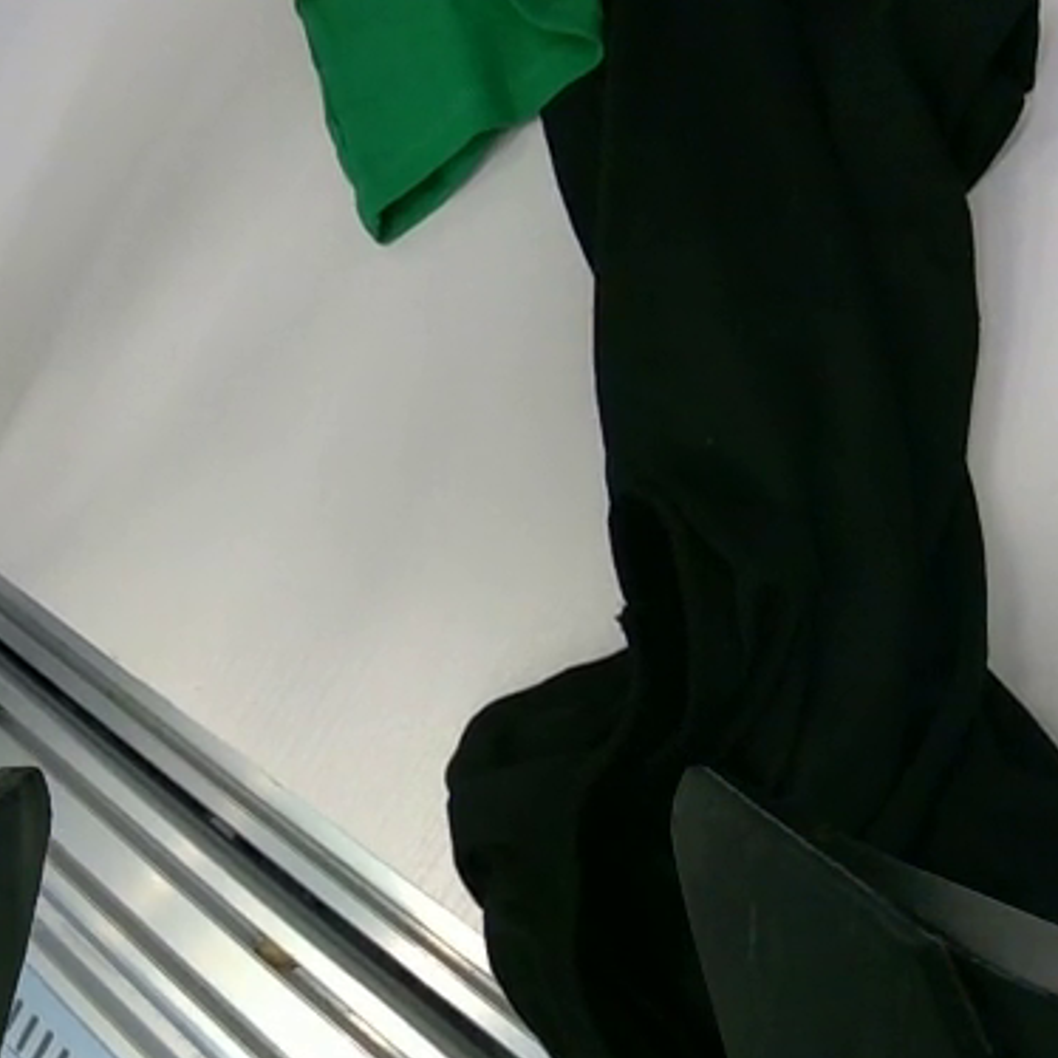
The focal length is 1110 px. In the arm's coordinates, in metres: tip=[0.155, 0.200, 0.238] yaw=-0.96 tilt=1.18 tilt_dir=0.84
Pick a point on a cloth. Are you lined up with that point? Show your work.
Cloth: at (785, 128)
Spot straight below the gripper: (727, 871)
Offset right in the image ~ 0.045 m
Offset up in the image ~ 0.230 m
Image right, in the arm's axes = (cos(yaw), sin(yaw)) = (cos(-0.96), sin(-0.96)) = (0.574, -0.819)
Image up, in the arm's axes = (-sin(yaw), cos(yaw)) = (0.819, 0.574)
Move = offset right * image right + offset up * image up = 0.045 * (0.574, -0.819) + 0.230 * (0.819, 0.574) = (0.214, 0.095) m
New position = tip + move = (0.155, 0.200) + (0.214, 0.095) = (0.369, 0.295) m
Distance to move = sqrt(0.214**2 + 0.095**2) = 0.234 m
Lined up (within 0.02 m)? 0.234 >= 0.02, so no
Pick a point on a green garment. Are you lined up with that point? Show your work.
Green garment: at (437, 55)
Spot straight below the gripper: (727, 871)
Offset right in the image ~ -0.075 m
Offset up in the image ~ 0.308 m
Image right, in the arm's axes = (cos(yaw), sin(yaw)) = (cos(-0.96), sin(-0.96)) = (0.574, -0.819)
Image up, in the arm's axes = (-sin(yaw), cos(yaw)) = (0.819, 0.574)
Move = offset right * image right + offset up * image up = -0.075 * (0.574, -0.819) + 0.308 * (0.819, 0.574) = (0.209, 0.238) m
New position = tip + move = (0.155, 0.200) + (0.209, 0.238) = (0.364, 0.438) m
Distance to move = sqrt(0.209**2 + 0.238**2) = 0.317 m
Lined up (within 0.02 m)? 0.317 >= 0.02, so no
